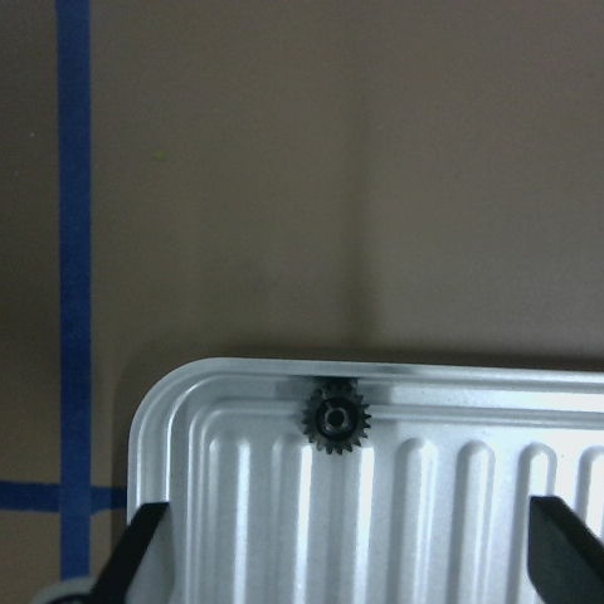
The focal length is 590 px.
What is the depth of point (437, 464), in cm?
19.2
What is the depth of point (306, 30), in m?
0.181
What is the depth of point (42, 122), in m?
0.182
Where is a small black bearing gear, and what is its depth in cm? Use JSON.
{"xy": [335, 418], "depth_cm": 18.1}
